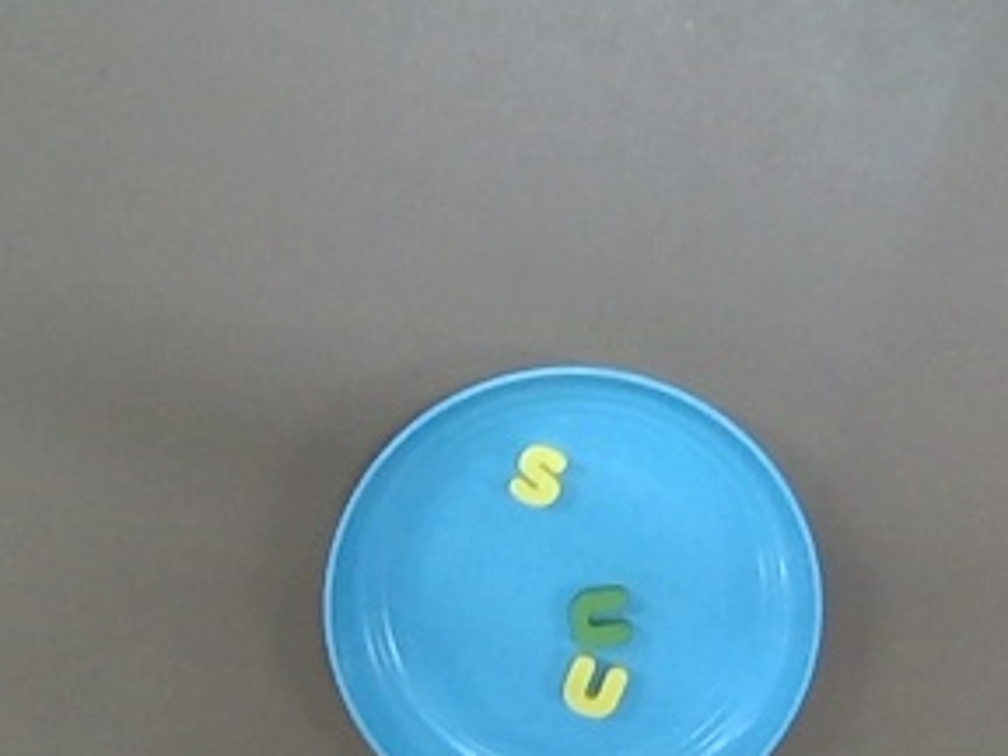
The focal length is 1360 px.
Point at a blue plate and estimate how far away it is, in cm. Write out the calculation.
Location: (572, 568)
Edge pixels: (327, 607), (820, 607)
Size in pixels = 820 − 327 = 493 px
Physical size ≈ 19.6 cm
Depth = focal length × physical size / size in pixels = 1360 × 19.6 / 493 = 54.1 cm
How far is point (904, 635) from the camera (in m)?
0.56
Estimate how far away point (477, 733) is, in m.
0.56
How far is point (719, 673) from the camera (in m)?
0.56
